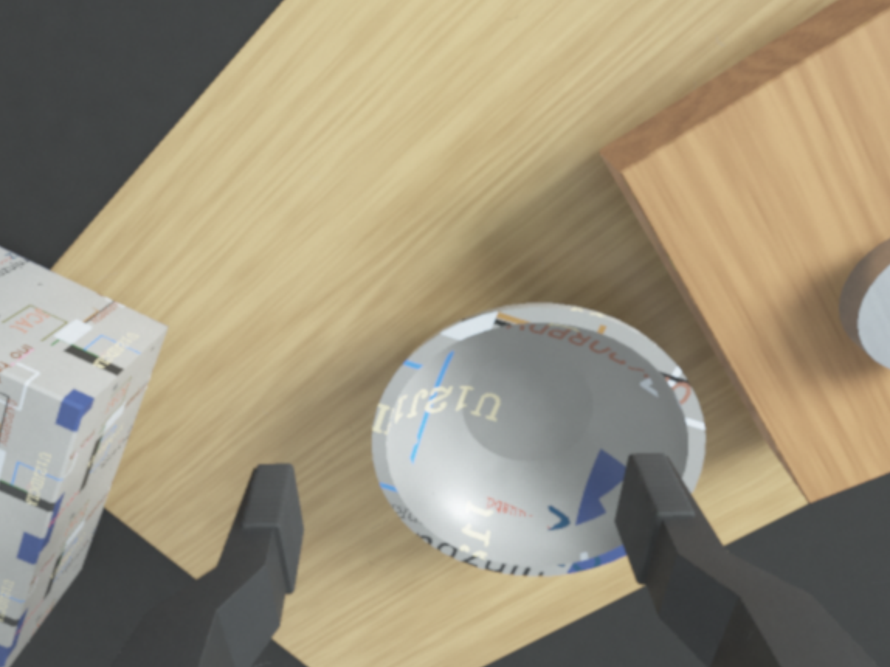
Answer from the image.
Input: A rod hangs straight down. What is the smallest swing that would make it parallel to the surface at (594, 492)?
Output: 48 deg
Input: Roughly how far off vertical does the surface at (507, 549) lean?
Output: 19 deg
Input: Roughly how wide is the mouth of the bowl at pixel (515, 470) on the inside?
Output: 84 mm
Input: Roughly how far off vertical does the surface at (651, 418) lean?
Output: 43 deg
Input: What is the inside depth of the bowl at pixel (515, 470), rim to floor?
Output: 25 mm
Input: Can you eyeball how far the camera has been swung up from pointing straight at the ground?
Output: 26 deg
